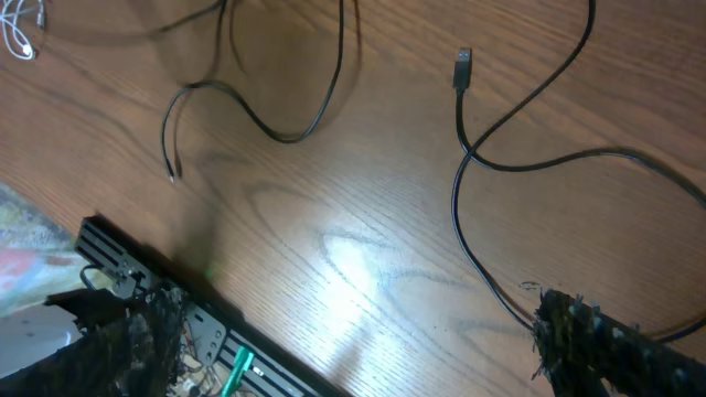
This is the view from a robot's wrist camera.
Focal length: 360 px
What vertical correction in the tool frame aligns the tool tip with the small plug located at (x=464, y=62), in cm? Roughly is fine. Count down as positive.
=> -4
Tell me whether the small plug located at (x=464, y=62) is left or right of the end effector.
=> right
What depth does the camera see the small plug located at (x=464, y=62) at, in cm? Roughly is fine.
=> 37
